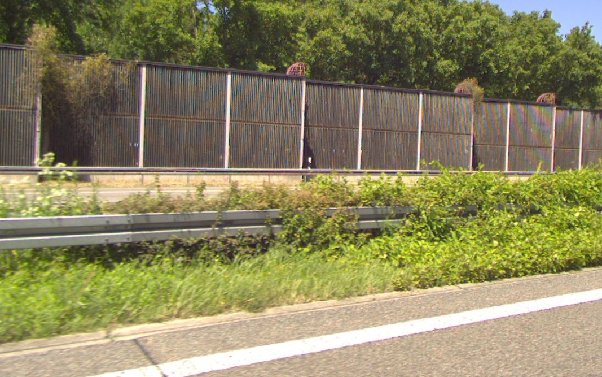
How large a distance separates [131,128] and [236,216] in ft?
68.2

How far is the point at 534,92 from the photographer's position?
1714 inches

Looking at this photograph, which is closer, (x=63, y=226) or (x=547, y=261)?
(x=63, y=226)

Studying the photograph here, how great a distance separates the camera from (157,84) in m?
26.4

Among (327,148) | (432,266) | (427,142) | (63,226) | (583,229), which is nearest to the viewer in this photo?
(63,226)

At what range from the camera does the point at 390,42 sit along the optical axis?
1307 inches

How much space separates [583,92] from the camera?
141ft

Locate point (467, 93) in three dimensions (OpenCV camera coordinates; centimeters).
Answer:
(1060, -579, 3448)

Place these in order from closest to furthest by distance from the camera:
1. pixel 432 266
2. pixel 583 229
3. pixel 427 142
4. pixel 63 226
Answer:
1. pixel 63 226
2. pixel 432 266
3. pixel 583 229
4. pixel 427 142

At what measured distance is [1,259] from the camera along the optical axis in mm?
5975

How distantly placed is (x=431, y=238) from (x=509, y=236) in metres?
1.10

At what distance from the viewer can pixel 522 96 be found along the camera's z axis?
43.1 m

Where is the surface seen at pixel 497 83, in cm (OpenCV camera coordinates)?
(1471, -756, 4046)

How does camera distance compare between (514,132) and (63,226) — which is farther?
(514,132)

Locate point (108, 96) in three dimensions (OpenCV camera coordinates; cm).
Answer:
(-875, -404, 2567)

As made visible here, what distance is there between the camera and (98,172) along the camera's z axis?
85.0 feet

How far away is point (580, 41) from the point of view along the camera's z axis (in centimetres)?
4135

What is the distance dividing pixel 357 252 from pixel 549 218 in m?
3.77

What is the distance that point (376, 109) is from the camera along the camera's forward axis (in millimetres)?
32305

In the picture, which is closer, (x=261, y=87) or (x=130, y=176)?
(x=130, y=176)

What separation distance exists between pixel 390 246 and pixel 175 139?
21.0 meters

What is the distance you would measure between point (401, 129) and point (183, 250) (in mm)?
27679

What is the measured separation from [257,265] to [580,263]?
4806 mm
